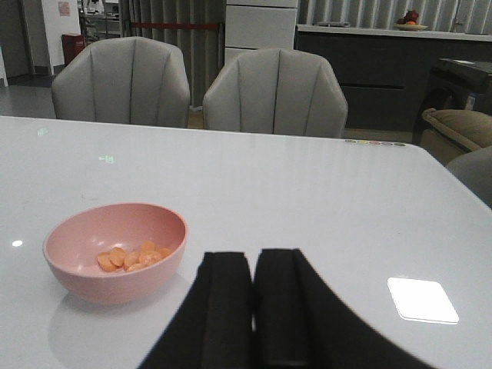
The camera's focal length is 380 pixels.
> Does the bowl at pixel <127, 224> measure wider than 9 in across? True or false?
false
